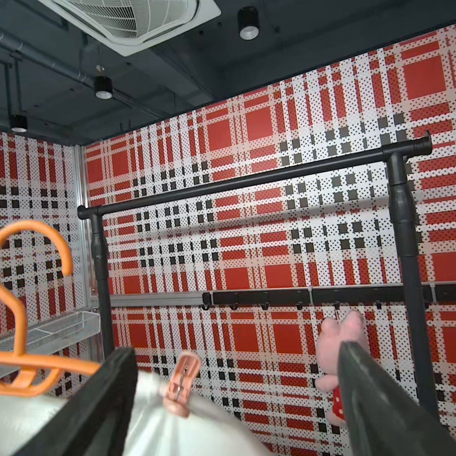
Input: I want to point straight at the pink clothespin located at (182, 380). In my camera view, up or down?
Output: down
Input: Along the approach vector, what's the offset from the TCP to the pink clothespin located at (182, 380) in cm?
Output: approximately 5.9 cm
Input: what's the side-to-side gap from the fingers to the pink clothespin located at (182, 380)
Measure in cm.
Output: 3.6 cm to the left
